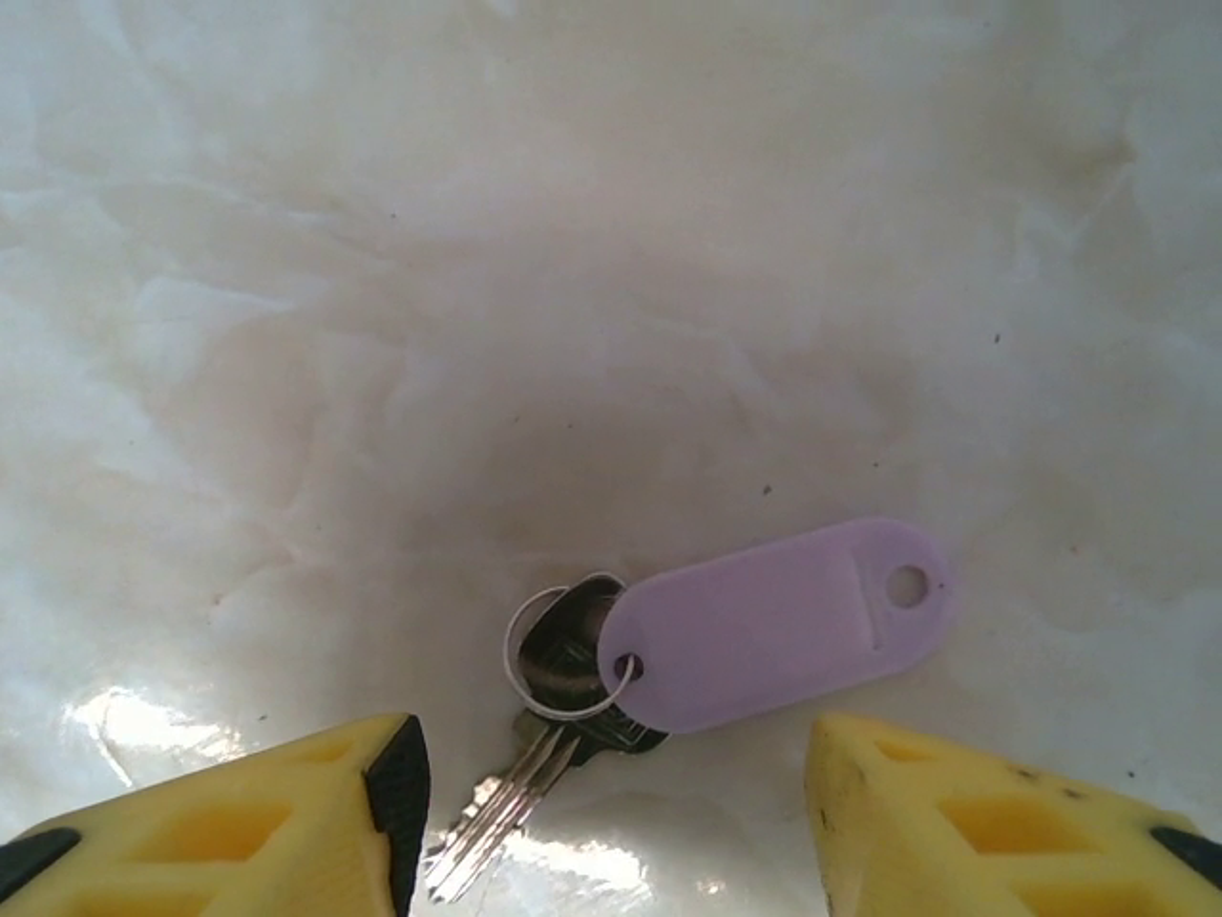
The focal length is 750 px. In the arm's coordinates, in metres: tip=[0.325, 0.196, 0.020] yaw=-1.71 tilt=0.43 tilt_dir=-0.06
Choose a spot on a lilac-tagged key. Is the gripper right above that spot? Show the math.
Lilac-tagged key: pixel (545, 717)
Spot straight below the gripper: (618, 718)
Offset right in the image ≈ -0.010 m
Offset up in the image ≈ 0.000 m
Image right, in the arm's axes = (cos(yaw), sin(yaw)) = (cos(-1.71), sin(-1.71)) = (-0.139, -0.990)
Image up, in the arm's axes = (-sin(yaw), cos(yaw)) = (0.990, -0.139)
Move = offset right · image right + offset up · image up = -0.010 · (-0.139, -0.990) + 0.000 · (0.990, -0.139) = (0.001, 0.010) m
Target = tip + move = (0.325, 0.196) + (0.001, 0.010) = (0.326, 0.206) m
Length of the move = √(0.001² + 0.010²) = 0.010 m
Lined up (within 0.02 m)? 0.010 < 0.02, so yes
